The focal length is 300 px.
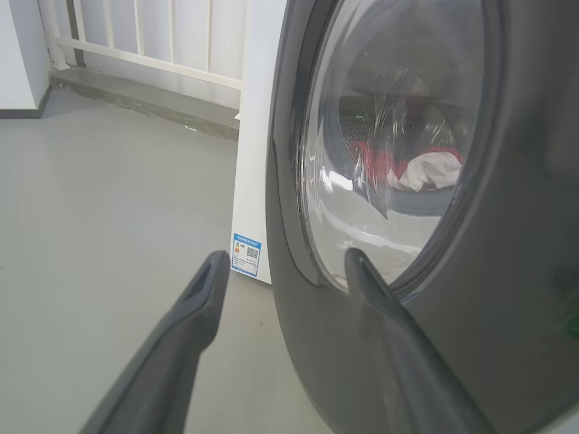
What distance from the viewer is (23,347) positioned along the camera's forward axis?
45.3cm

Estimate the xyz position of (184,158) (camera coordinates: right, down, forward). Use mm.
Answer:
(-369, -207, 1040)

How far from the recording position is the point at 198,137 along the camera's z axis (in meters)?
1.188

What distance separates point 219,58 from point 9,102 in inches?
29.65

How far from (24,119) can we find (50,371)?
1017 mm

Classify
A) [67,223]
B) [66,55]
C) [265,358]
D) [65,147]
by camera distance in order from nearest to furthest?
[265,358] < [67,223] < [65,147] < [66,55]

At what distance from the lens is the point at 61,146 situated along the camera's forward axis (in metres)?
0.939

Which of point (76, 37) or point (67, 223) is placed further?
point (76, 37)

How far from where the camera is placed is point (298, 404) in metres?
0.479

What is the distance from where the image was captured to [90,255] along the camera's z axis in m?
0.627

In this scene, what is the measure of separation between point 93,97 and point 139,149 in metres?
0.454

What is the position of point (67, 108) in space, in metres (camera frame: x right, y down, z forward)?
(-0.892, -0.436, 1.158)

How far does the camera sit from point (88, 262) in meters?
0.612

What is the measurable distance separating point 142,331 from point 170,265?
167mm

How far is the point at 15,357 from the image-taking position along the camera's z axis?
0.439 meters

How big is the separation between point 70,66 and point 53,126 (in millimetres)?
422

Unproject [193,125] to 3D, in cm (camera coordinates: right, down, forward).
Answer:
(-39.2, -37.5, 121.6)

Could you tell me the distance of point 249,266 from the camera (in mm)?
627

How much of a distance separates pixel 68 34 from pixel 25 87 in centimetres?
35.7

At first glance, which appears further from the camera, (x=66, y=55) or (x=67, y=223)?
(x=66, y=55)

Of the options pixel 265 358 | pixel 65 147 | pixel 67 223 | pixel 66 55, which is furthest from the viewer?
pixel 66 55

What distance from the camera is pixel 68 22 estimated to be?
1.146 meters
